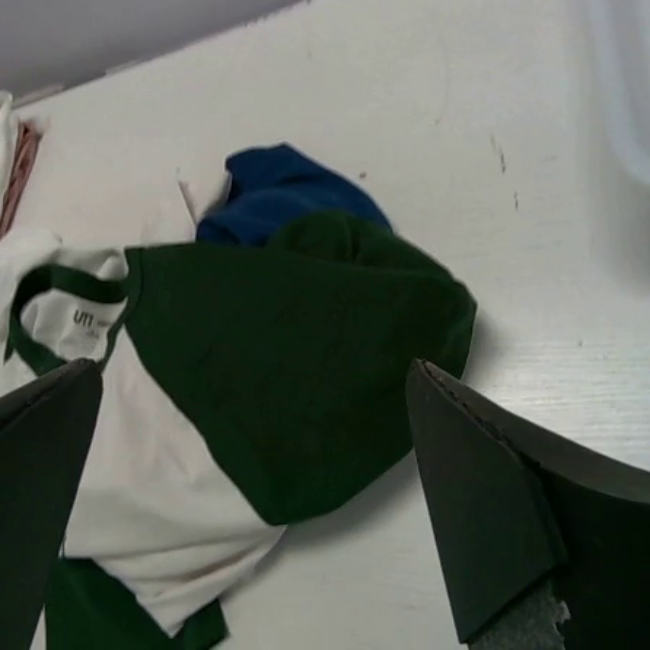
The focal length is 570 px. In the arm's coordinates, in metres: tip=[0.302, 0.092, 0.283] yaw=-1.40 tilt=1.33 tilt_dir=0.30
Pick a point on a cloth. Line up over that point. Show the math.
Cloth: at (292, 194)
Spot straight below the gripper: (462, 483)
Error right in the image ≈ -0.083 m
Error up in the image ≈ 0.200 m
Image right, in the arm's axes = (cos(yaw), sin(yaw)) = (cos(-1.40), sin(-1.40)) = (0.170, -0.985)
Image up, in the arm's axes = (-sin(yaw), cos(yaw)) = (0.985, 0.170)
Move = error right × image right + error up × image up = -0.083 × (0.170, -0.985) + 0.200 × (0.985, 0.170) = (0.183, 0.116) m
New position = tip + move = (0.302, 0.092) + (0.183, 0.116) = (0.485, 0.208) m
Length of the move = √(0.183² + 0.116²) = 0.217 m
Lined up already (within 0.02 m)? 0.217 ≥ 0.02, so no
